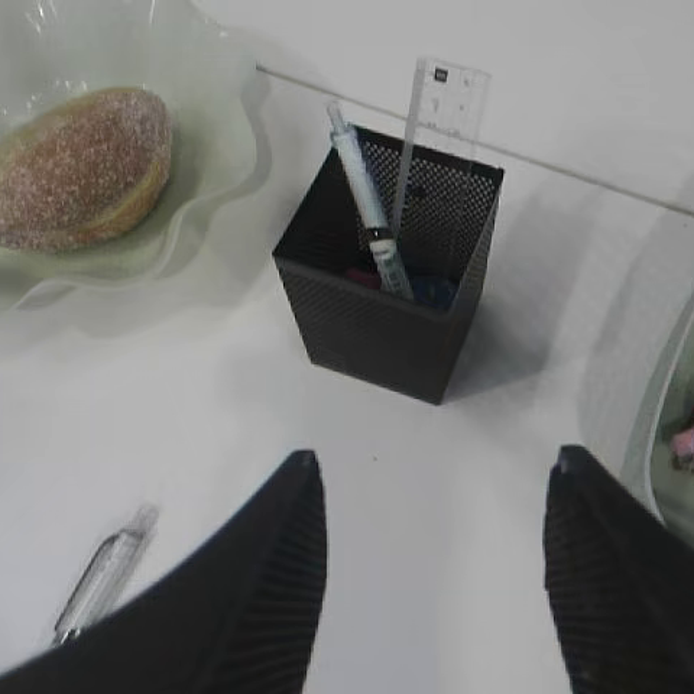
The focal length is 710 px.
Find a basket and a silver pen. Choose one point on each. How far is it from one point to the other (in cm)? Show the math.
Basket: pixel (380, 339), depth ≈ 30.0 cm
Silver pen: pixel (107, 571), depth ≈ 31.1 cm
Offset across the image ≈ 15.7 cm
Depth offset = 31.1 − 30.0 = 1.1 cm
Distance = √(offset across the image² + depth offset²) = √(15.7² + 1.1²) = 15.7 cm
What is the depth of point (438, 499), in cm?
33.4
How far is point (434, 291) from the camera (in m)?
0.361
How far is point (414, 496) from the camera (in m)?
0.335
